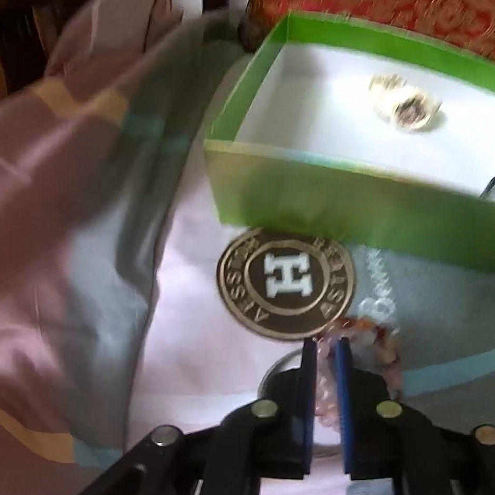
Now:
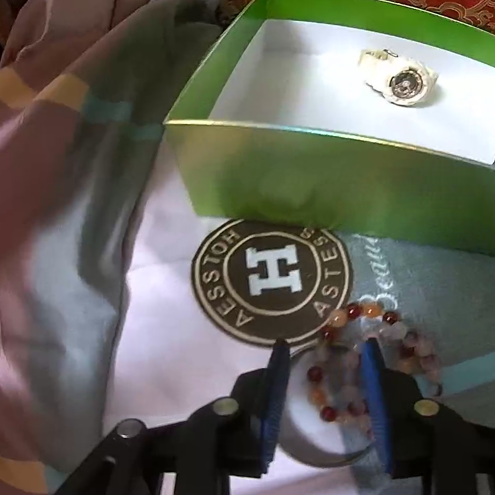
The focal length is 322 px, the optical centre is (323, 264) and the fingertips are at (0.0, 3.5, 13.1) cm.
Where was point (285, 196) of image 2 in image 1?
[300, 212]
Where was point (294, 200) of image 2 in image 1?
[307, 216]
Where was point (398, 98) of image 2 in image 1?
[403, 124]
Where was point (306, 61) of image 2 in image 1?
[321, 85]
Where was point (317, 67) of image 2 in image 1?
[330, 92]
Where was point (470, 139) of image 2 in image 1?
[468, 164]
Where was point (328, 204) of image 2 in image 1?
[337, 220]
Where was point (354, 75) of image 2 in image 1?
[365, 100]
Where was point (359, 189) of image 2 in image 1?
[364, 210]
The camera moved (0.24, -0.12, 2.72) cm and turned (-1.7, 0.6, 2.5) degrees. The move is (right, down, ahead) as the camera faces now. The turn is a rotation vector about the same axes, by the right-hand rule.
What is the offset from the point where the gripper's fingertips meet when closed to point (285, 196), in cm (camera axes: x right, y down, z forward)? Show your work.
Match in image 1: (300, 212)
Lens distortion: small
Without the rotation = (300, 212) rotated by (1.7, -0.6, -2.5) degrees = (294, 203)
Parallax in x = 294 - 285 = 9 px, too small to triangulate
Depth ≈ 15.2 cm
Right of the camera = (x - centre x) × depth / focal length = (285 - 323) × 15.2 / 322 = -1.8 cm
Down from the camera = (y - centre y) × depth / focal length = (196 - 264) × 15.2 / 322 = -3.2 cm
Offset = (right, down, depth) - fingertips = (-1.8, -3.2, 15.2) - (0.0, 3.5, 13.1) = (-1.8, -6.7, 2.1) cm
Between the fingers? no
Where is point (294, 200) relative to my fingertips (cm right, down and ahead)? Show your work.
Match in image 1: (307, 216)
Lens distortion: small
Without the rotation = (307, 216) rotated by (1.7, -0.6, -2.5) degrees = (301, 207)
Parallax in x = 301 - 294 = 7 px, too small to triangulate
Depth ≈ 15.6 cm
Right of the camera = (x - centre x) × depth / focal length = (294 - 323) × 15.6 / 322 = -1.4 cm
Down from the camera = (y - centre y) × depth / focal length = (200 - 264) × 15.6 / 322 = -3.1 cm
Offset = (right, down, depth) - fingertips = (-1.4, -3.1, 15.6) - (0.0, 3.5, 13.1) = (-1.4, -6.6, 2.5) cm
Between the fingers? no
